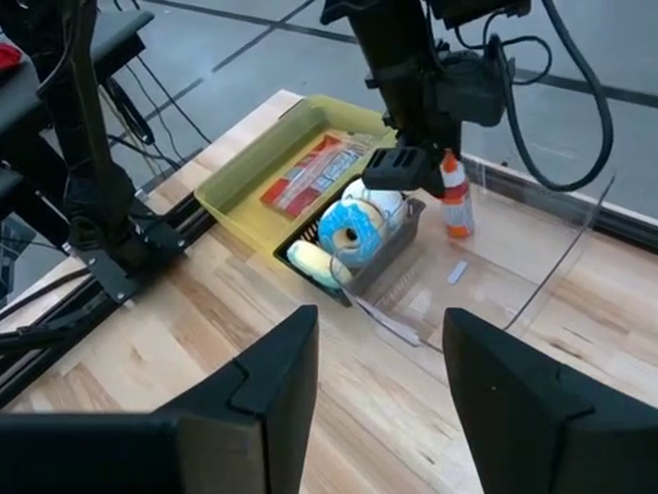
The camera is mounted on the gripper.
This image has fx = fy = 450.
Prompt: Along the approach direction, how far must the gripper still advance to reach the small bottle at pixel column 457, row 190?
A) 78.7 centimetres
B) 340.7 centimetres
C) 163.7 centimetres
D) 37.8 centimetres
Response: D

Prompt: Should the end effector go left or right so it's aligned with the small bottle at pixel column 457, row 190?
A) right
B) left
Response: A

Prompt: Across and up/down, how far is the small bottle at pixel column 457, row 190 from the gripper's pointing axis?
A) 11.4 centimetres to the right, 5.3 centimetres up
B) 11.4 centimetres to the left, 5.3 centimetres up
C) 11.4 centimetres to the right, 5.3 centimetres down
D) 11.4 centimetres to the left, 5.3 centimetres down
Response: C

